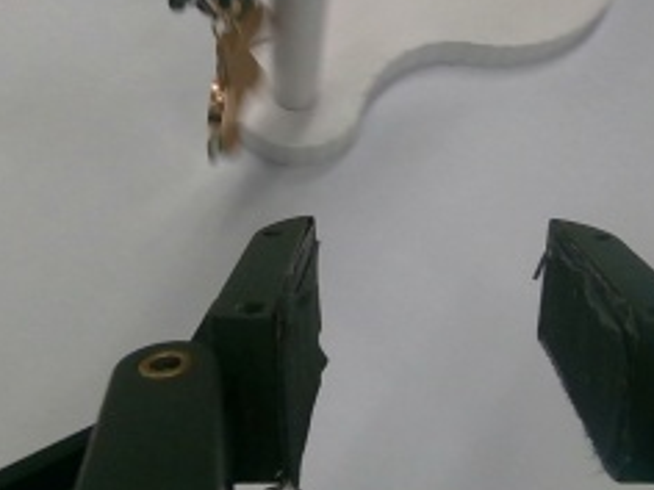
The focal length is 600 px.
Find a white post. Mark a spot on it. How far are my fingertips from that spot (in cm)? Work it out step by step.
Where the fingertips would meet: at (420, 251), depth ≈ 10.8 cm
White post: at (306, 9), depth ≈ 20.2 cm
Ahead = object depth - fingertip depth = 20.2 - 10.8 = 9.4 cm
Right of the fingertips ≈ -3.4 cm
Down from the fingertips ≈ -8.6 cm
Straight-line distance = sqrt(ahead^2 + right^2 + down^2) = sqrt(9.4^2 + (-3.4)^2 + (-8.6)^2) = 13.2 cm
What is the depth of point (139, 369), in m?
0.075
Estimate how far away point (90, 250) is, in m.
0.232
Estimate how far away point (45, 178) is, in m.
0.236
